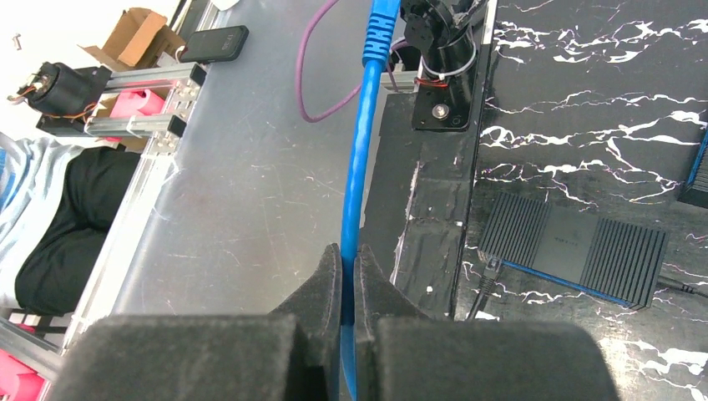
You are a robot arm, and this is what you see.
Q1. Give me the depth of the spot at x=278, y=175.
A1. 518 millimetres.

Q2. Check whether the distance from the camera to the spot at x=432, y=81 is below 700 millimetres. Write 1 for yes and 0 for no.
A2. 1

Q3. which is deeper the spot at x=491, y=111 or the spot at x=648, y=260
A3. The spot at x=491, y=111.

Q4. Give me the depth of the spot at x=456, y=308.
A4. 366 millimetres.

Q5. I want the depth gap: how far behind the spot at x=344, y=293 is the spot at x=499, y=64?
A5. 346 millimetres.

Q6. How far is the spot at x=432, y=81 located from the spot at x=456, y=308?
A6. 275 millimetres.

